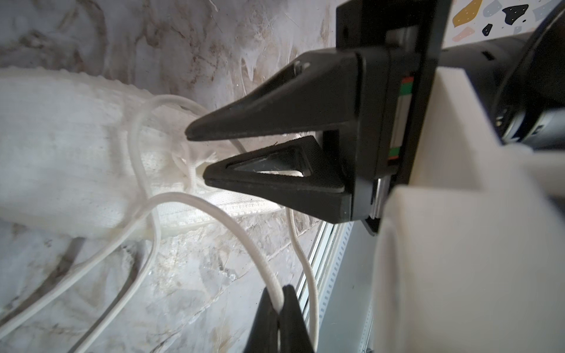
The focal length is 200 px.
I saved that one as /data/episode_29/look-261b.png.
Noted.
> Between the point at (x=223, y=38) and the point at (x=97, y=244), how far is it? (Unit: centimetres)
around 18.3 cm
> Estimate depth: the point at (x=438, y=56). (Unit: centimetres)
around 6.5 cm
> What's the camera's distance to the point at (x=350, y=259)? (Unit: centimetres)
around 47.0 cm
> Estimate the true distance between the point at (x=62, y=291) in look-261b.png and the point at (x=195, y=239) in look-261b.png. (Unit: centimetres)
around 8.3 cm
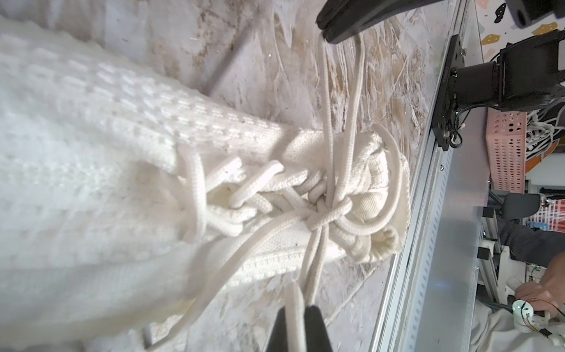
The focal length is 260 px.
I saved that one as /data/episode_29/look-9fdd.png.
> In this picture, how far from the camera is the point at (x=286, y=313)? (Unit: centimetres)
around 8.2 cm
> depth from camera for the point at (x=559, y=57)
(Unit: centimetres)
around 29.7 cm
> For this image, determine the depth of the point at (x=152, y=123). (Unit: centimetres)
around 7.9 cm
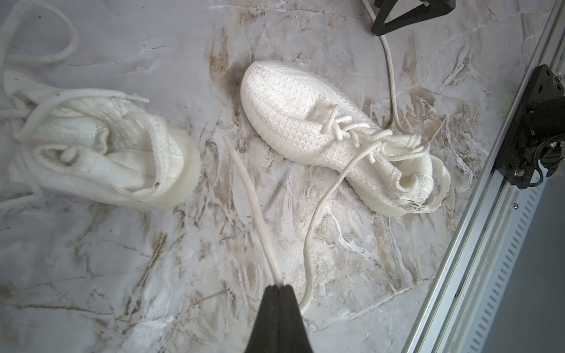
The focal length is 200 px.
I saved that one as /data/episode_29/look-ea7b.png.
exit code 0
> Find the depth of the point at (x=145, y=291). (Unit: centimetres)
around 18.9 cm
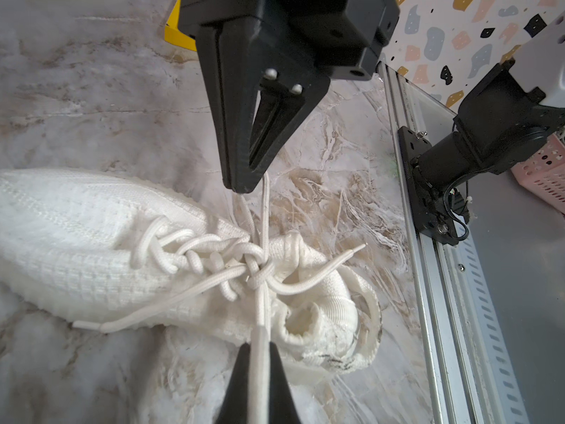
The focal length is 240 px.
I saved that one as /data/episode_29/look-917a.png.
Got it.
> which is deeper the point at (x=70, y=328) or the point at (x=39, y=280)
the point at (x=70, y=328)
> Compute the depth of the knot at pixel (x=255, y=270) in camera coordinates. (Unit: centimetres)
around 11.2 cm
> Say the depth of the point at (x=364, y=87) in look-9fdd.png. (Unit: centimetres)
around 23.8 cm
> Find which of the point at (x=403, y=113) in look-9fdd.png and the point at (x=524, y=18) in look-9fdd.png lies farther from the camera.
the point at (x=403, y=113) in look-9fdd.png
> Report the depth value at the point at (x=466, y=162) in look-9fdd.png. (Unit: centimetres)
around 54.6 cm
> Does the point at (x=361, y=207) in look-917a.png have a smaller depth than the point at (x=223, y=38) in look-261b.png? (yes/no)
no
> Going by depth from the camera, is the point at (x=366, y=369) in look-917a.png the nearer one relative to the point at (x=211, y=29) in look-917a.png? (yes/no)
no
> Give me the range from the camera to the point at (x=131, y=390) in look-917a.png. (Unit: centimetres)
around 12.2 cm
